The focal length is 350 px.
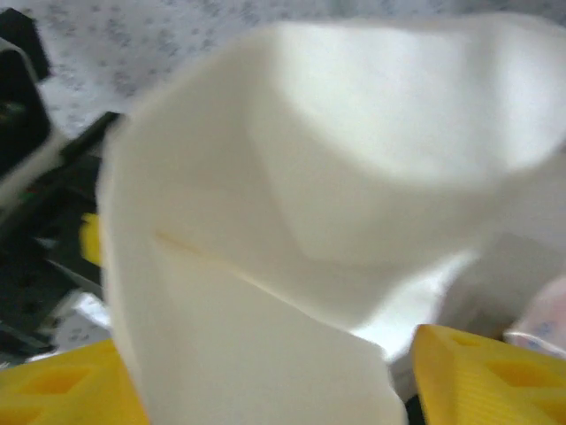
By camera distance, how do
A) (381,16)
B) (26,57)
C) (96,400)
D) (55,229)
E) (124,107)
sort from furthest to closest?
(381,16)
(124,107)
(55,229)
(26,57)
(96,400)

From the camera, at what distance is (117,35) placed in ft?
2.008

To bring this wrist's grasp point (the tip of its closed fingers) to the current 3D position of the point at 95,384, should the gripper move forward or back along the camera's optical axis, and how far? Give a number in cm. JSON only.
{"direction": "back", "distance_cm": 3.0}

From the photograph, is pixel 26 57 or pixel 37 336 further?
pixel 37 336

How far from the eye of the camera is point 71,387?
71 mm

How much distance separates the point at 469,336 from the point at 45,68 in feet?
0.500

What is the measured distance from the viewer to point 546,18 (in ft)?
1.639

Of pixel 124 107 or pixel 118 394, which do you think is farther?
pixel 124 107

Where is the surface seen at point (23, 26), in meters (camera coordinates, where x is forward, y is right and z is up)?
(0.101, -0.077, 0.055)

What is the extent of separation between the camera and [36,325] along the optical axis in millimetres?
145

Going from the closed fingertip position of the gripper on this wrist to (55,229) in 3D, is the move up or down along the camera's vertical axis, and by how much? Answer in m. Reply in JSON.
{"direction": "up", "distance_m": 0.029}

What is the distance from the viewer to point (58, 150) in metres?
0.152

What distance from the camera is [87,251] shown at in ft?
0.410

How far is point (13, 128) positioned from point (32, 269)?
0.179ft

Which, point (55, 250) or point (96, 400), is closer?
point (96, 400)

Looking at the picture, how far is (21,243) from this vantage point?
12.7 cm

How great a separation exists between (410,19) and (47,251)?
76.0 cm

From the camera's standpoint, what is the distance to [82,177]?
140 millimetres

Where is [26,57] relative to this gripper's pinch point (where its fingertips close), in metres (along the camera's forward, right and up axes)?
(0.012, -0.080, 0.083)

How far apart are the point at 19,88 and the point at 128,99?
0.622 meters

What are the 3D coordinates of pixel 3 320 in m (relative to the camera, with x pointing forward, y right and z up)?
(0.131, -0.108, -0.041)

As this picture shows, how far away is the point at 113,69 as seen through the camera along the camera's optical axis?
62.8 centimetres

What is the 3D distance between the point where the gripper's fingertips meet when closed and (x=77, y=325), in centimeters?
44.4

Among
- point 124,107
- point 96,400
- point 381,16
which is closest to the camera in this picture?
point 96,400

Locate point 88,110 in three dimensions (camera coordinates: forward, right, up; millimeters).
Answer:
(578, -330, 173)
